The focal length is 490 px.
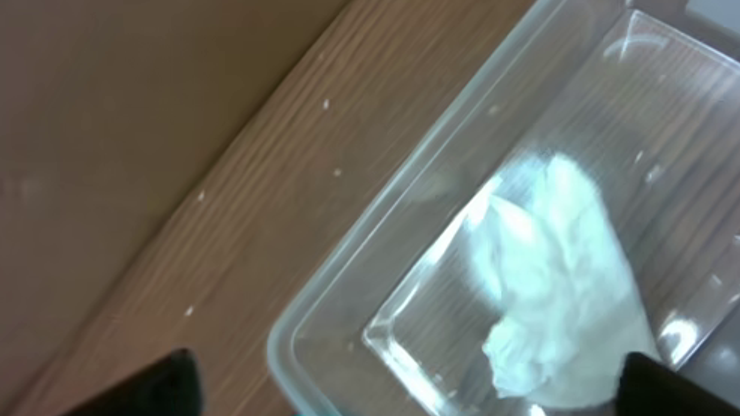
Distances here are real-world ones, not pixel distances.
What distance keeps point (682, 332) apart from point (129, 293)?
1.357 feet

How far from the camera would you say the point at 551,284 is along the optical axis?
29.3 cm

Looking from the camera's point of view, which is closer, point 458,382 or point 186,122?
point 458,382

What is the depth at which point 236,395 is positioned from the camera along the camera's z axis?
371mm

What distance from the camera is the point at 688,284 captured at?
271 millimetres

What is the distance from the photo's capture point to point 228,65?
0.358 meters

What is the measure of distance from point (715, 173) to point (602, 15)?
12.0cm

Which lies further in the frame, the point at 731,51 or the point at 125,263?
the point at 125,263

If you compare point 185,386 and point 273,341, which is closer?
point 185,386

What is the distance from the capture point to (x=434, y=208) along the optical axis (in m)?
0.304

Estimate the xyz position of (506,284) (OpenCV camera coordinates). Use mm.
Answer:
(88, 49, 308)

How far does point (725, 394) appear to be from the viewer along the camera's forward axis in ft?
0.841

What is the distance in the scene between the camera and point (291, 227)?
0.378 metres

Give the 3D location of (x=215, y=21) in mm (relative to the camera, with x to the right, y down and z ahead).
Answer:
(-101, -122, 325)

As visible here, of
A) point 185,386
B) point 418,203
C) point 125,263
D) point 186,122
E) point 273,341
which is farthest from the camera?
point 125,263

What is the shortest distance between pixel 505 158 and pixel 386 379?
0.554ft

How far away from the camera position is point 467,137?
0.265 metres

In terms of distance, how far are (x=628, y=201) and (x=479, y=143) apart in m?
0.101

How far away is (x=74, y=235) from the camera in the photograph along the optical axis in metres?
0.365

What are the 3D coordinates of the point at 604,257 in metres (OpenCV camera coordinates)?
(0.142, 0.030, 0.284)

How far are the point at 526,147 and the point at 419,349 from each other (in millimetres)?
152

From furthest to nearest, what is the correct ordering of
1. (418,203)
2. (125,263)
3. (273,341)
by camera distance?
(125,263) → (418,203) → (273,341)

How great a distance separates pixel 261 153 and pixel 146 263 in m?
0.138
